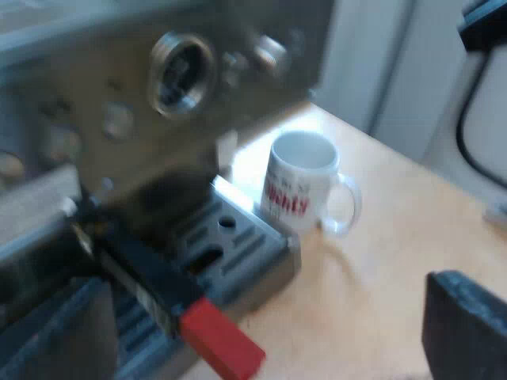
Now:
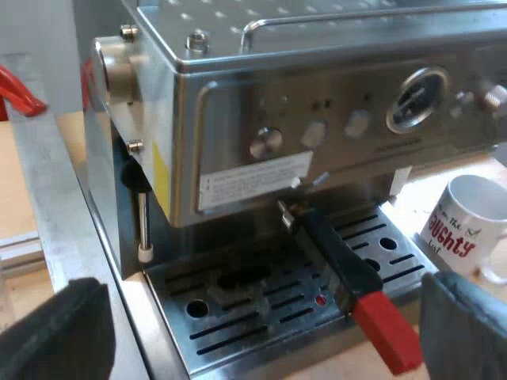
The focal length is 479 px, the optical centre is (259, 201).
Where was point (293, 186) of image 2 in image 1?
[67, 209]
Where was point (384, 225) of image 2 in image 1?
[219, 203]
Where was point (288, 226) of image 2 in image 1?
[89, 251]
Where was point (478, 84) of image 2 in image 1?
[244, 42]
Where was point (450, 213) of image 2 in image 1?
[279, 174]
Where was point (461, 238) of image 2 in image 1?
[295, 196]
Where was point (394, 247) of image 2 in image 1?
[234, 223]
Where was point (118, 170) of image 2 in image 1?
out of view
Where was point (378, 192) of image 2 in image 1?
[208, 169]
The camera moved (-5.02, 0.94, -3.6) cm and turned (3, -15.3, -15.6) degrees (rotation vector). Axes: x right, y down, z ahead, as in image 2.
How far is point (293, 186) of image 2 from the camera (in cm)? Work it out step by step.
Match in image 1: (67, 209)
Lens distortion: small
With the camera's turn undone = (67, 209) rotated by (-3, 15.3, 15.6) degrees = (204, 201)
Disparity in x = 204 - 293 = -89 px
Pixels from centre = 204 - 259 = -55 px
Depth = (focal length · move right - pixels from centre · move ahead) / disparity = (479 · (-5.02) - (-55) · (-3.6)) / (-89) = (-2404.58 - 198) / (-89) = -2602.58 / (-89) = 29.2 cm
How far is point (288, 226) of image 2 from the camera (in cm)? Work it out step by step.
Match in image 1: (89, 251)
Lens distortion: small
With the camera's turn undone = (89, 251) rotated by (-3, 15.3, 15.6) degrees = (212, 244)
Disparity in x = 212 - 288 = -76 px
Pixels from centre = 212 - 259 = -47 px
Depth = (focal length · move right - pixels from centre · move ahead) / disparity = (479 · (-5.02) - (-47) · (-3.6)) / (-76) = (-2404.58 - 169.2) / (-76) = -2573.78 / (-76) = 33.9 cm
